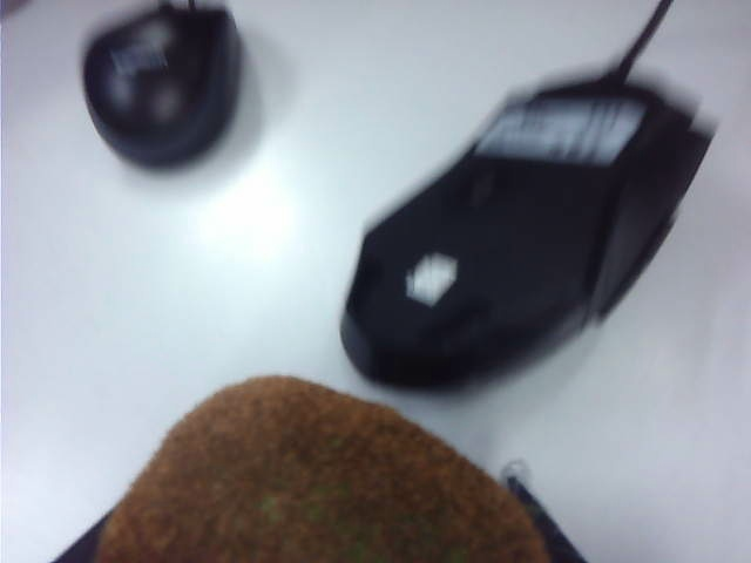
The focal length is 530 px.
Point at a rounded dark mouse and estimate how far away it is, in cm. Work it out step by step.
Position in the image: (162, 82)
Opposite edges: (83, 85), (238, 85)
Apparent size = 238 − 83 = 155 px
True size ≈ 6.0 cm
Depth = focal length × true size / apparent size = 530 × 6.0 / 155 = 20.5 cm
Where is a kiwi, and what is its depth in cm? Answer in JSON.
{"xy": [318, 481], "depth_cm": 7.5}
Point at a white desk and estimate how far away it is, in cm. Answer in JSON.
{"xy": [295, 224], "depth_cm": 18.6}
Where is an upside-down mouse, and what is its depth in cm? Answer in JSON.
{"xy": [516, 251], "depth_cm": 11.5}
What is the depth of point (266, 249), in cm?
18.1
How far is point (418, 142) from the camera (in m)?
0.205
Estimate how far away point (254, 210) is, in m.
0.192
